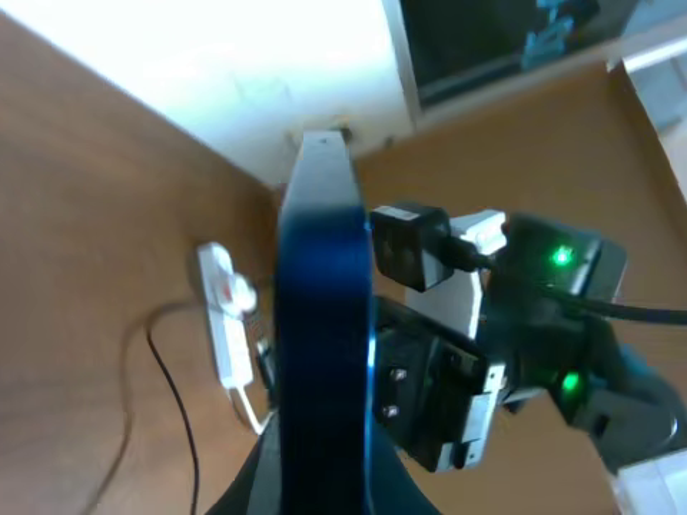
The camera sees the point at 390,348 at a depth of 23.5 cm.
Comparing the point at 402,176 and the point at 533,272, the smaller distance from the camera belongs to the point at 533,272.
Along the depth axis, the point at 497,128 lies beyond the point at 209,406 by 40.9 cm.
Taking depth into account, the point at 497,128 and the point at 390,348 are 88.7 cm apart.
Of the point at 266,163 and the point at 165,130, the one sitting further away is the point at 266,163.
A string stretched from the point at 266,163 to the point at 402,176 would measure 30.0 cm.
